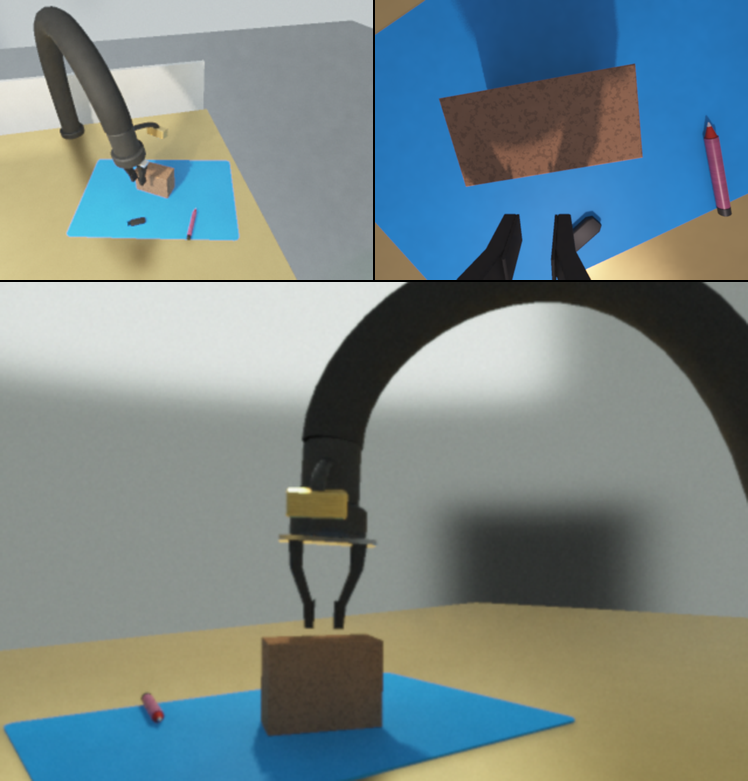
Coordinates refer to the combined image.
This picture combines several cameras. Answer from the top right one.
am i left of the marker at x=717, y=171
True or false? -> True
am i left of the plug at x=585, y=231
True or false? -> True
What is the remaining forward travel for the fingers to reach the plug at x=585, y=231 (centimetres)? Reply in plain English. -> The forward offset of the plug at x=585, y=231 from the gripper's fingertips along the approach axis is 6.7 cm.
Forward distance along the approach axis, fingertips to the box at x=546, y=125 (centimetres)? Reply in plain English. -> Along the gripper's pointing direction, the box at x=546, y=125 lies ahead of the fingertips by 1.0 cm.
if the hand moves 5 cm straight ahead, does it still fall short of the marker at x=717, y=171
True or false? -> True
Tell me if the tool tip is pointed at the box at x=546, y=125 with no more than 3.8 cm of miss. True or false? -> False
